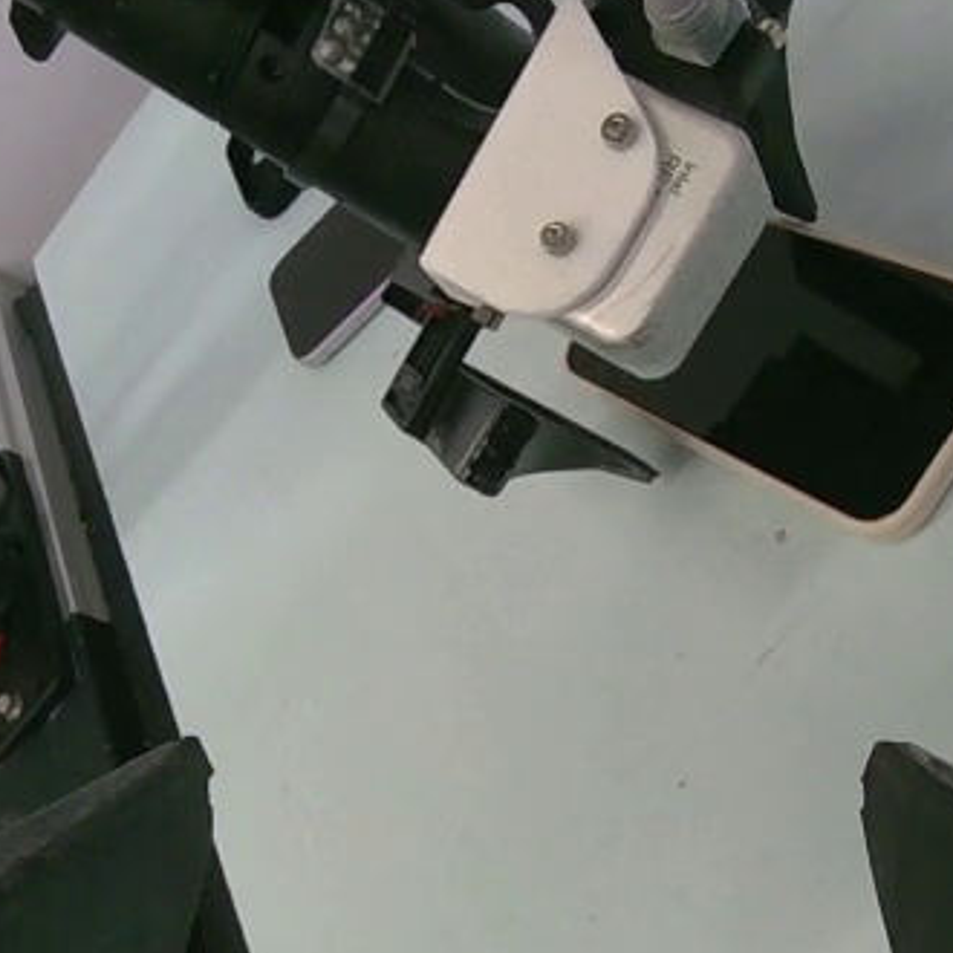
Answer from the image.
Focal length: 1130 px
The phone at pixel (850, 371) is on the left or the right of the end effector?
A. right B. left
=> A.
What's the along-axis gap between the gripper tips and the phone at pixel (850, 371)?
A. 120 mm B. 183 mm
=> B.
